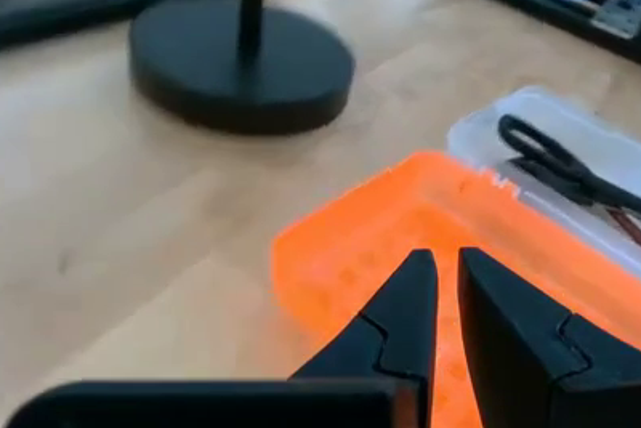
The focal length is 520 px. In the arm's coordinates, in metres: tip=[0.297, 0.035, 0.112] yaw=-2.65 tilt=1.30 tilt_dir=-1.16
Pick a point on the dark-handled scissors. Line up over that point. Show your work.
Dark-handled scissors: pixel (614, 193)
Spot straight below the gripper: below the image
Gap right in the image ≈ 0.172 m
Gap up in the image ≈ 0.198 m
Image right, in the arm's axes = (cos(yaw), sin(yaw)) = (cos(-2.65), sin(-2.65)) = (-0.882, -0.472)
Image up, in the arm's axes = (-sin(yaw), cos(yaw)) = (0.472, -0.882)
Move = gap right × image right + gap up × image up = 0.172 × (-0.882, -0.472) + 0.198 × (0.472, -0.882) = (-0.058, -0.256) m
Goal = tip + move = (0.297, 0.035) + (-0.058, -0.256) = (0.239, -0.221) m
Distance to move = √((-0.058)² + (-0.256)²) = 0.262 m
Lined up before the move (within 0.02 m)? 0.262 ≥ 0.02, so no
